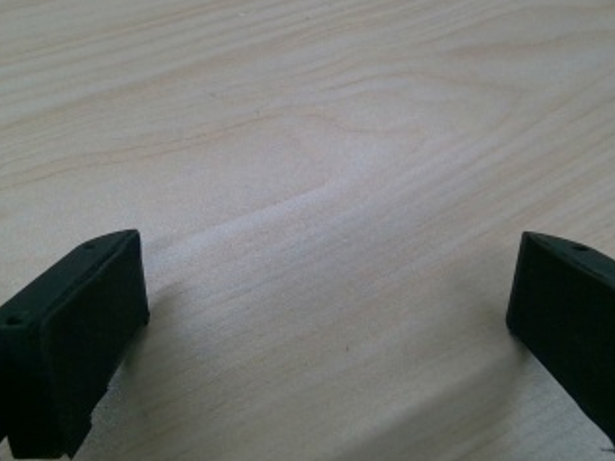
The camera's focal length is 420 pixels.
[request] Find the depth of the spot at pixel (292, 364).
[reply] 9.8 centimeters.
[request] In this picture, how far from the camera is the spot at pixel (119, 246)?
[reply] 8.2 centimeters.
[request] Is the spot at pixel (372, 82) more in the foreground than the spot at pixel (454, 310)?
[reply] No.
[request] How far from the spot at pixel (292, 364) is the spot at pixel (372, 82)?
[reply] 9.3 centimeters.
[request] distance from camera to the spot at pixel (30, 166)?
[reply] 12.0 centimeters.
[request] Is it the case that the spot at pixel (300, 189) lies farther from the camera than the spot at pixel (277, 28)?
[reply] No.
